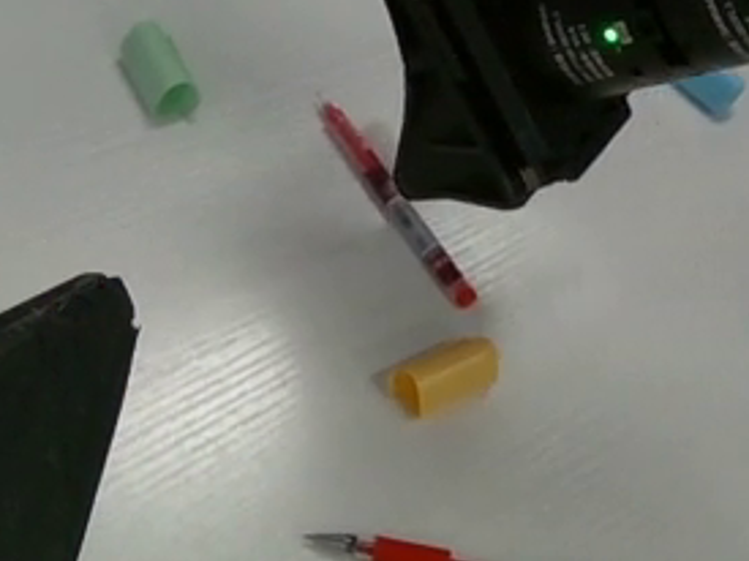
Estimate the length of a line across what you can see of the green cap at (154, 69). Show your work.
Real size ≈ 4.3 cm
Opposite edges: (135, 28), (178, 119)
Apparent size = √((178 − 135)² + (119 − 28)²) = 101 px
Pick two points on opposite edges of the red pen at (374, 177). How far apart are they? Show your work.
Real size ≈ 11.7 cm
Opposite edges: (321, 102), (467, 306)
Apparent size = √((467 − 321)² + (306 − 102)²) = 251 px
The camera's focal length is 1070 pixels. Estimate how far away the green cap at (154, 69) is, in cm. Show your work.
Distance = focal length × real size ÷ apparent size = 1070 × 4.3 ÷ 101 = 45.6 cm
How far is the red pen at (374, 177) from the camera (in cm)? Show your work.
Distance = focal length × real size ÷ apparent size = 1070 × 11.7 ÷ 251 = 49.9 cm
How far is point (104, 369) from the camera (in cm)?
14.0
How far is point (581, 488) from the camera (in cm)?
43.0
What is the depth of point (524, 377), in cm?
44.9
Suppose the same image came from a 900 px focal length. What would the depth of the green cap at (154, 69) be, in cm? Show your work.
Distance = focal length × real size ÷ apparent size = 900 × 4.3 ÷ 101 = 38.3 cm
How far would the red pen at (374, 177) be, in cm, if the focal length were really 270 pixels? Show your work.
Distance = focal length × real size ÷ apparent size = 270 × 11.7 ÷ 251 = 12.6 cm
